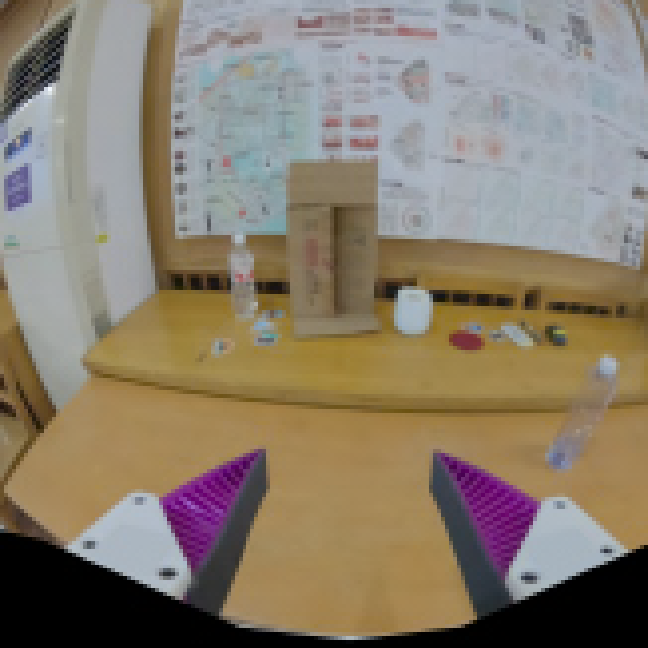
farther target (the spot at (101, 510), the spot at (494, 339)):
The spot at (494, 339)
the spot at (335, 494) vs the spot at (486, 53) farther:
The spot at (486, 53)
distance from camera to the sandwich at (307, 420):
Not in frame
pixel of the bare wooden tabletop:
(343, 439)
